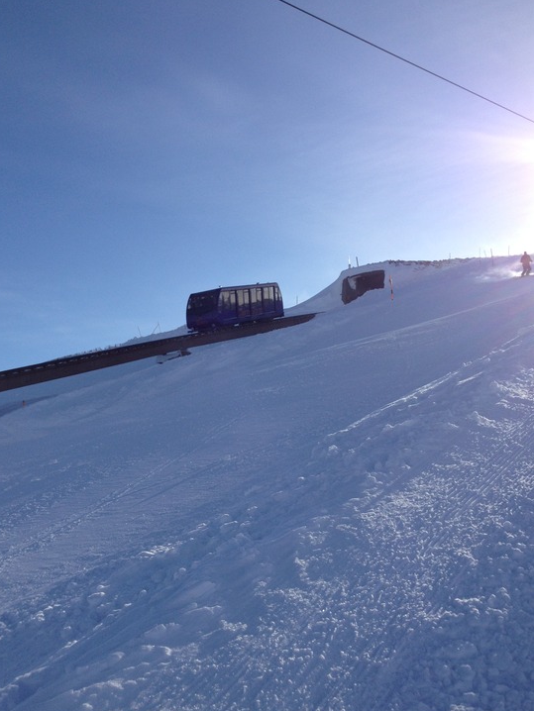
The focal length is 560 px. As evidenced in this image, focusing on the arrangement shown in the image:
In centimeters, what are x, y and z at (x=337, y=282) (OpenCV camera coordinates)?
(700, -725, 5538)

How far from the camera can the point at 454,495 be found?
5.24 metres

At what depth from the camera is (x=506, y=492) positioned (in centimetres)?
505

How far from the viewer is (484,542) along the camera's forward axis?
171 inches

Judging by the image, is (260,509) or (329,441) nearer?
(260,509)

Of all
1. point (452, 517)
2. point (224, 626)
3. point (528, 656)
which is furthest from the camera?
point (452, 517)

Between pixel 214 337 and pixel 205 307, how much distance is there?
4755mm

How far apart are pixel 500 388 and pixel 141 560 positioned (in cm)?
548

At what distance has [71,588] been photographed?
4988 millimetres

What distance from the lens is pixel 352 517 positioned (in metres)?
5.14

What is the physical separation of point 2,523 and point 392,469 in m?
5.19

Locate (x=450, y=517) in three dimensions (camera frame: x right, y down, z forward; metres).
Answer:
(1.61, 1.42, 4.85)

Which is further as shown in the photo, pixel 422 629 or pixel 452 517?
pixel 452 517

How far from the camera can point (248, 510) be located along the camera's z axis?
5831 mm

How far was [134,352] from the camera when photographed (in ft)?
87.3

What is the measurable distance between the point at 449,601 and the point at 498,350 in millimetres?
7943

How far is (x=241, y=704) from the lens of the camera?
3.18 metres

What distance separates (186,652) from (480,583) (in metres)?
2.07

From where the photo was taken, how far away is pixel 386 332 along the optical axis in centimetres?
1856

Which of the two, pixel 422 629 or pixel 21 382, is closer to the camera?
pixel 422 629

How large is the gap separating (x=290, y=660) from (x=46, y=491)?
241 inches

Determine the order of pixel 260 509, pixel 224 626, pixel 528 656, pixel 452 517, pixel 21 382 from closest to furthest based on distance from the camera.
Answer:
pixel 528 656
pixel 224 626
pixel 452 517
pixel 260 509
pixel 21 382

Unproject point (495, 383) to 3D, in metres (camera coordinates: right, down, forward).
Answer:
(3.36, 0.41, 8.14)
